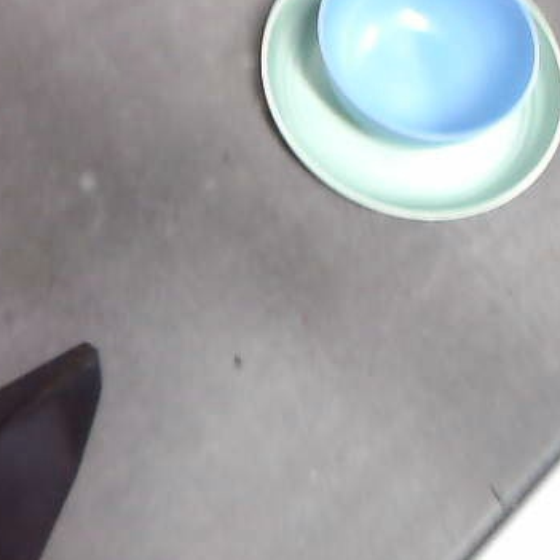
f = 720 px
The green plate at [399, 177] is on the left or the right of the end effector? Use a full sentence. To line up with the green plate at [399, 177], the gripper must shift right.
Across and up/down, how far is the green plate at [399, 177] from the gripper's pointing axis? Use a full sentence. Move the gripper 1.7 centimeters to the right and 8.3 centimeters down.
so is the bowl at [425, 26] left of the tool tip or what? no
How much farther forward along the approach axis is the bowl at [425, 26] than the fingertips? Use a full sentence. In the gripper's forward direction, the gap from the tips to the bowl at [425, 26] measures 39.5 centimeters.
